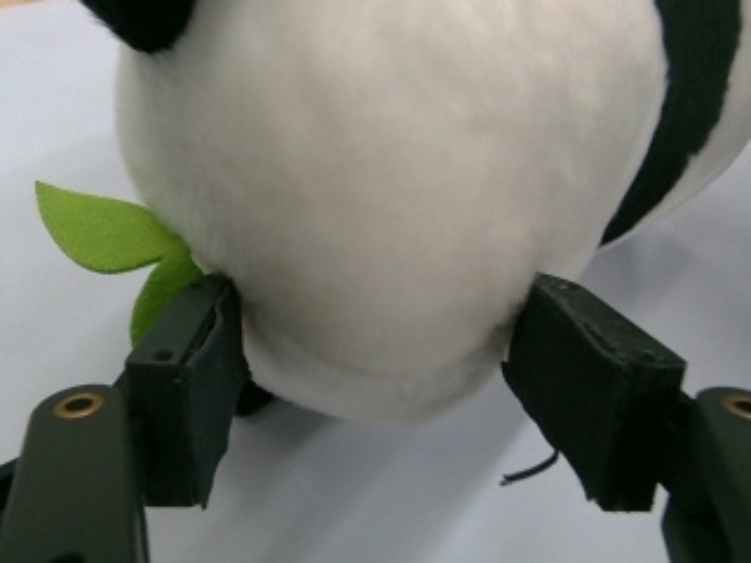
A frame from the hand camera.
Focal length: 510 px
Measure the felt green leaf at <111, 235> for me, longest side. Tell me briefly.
Roughly 0.027 m at its longest.

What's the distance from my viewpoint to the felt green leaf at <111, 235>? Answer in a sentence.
That's 0.099 m.

